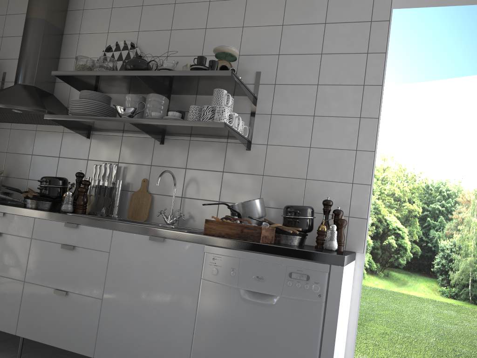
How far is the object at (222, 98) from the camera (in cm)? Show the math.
Endpoints: (212, 96), (233, 99)
Physical size ≈ 11.6 cm
Size in the image = sqrt((233 - 212)^2 + (99 - 96)^2) = 21 px
Focal length ≈ 410 px
Depth = focal length * physical size / size in the image = 410 * 11.6 / 21 = 226.5 cm
